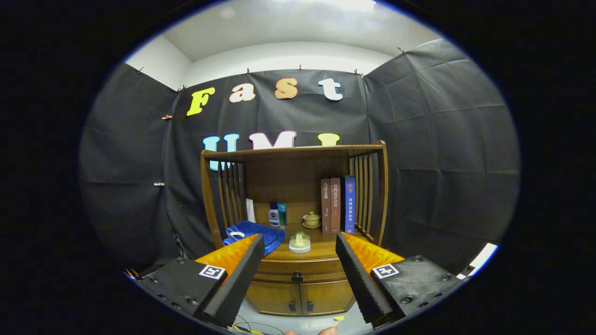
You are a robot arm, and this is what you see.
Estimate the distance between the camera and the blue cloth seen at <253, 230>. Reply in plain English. From the viewpoint of this photo, the blue cloth seen at <253, 230> is 510 mm away.
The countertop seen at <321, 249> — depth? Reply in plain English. The countertop seen at <321, 249> sits 464 mm from the camera.
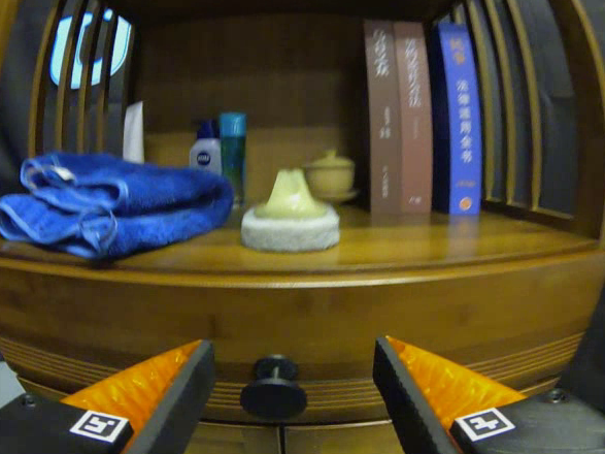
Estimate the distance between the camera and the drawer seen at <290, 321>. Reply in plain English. From the viewpoint of this photo, the drawer seen at <290, 321> is 189 mm away.
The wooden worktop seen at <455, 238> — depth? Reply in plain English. The wooden worktop seen at <455, 238> sits 255 mm from the camera.
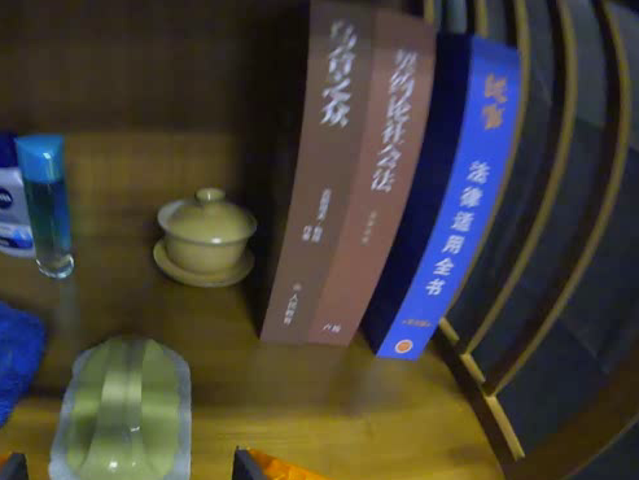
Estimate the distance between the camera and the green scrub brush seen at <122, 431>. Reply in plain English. From the viewpoint of this photo, the green scrub brush seen at <122, 431> is 152 mm away.
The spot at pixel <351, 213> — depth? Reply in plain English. The spot at pixel <351, 213> sits 260 mm from the camera.
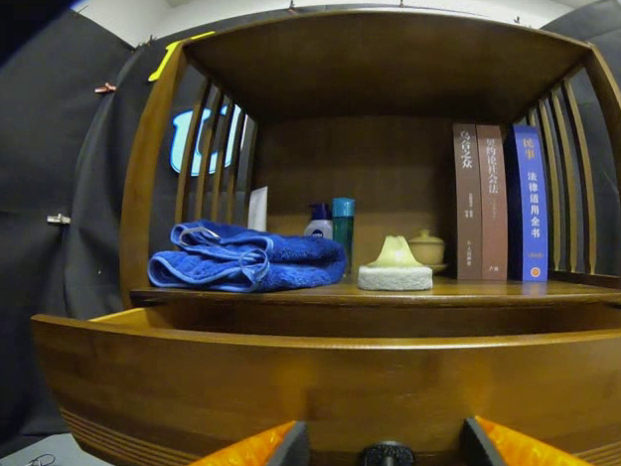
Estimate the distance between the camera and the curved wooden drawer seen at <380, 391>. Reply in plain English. From the viewpoint of this photo, the curved wooden drawer seen at <380, 391> is 125 mm away.
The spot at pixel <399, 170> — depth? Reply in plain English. The spot at pixel <399, 170> sits 600 mm from the camera.
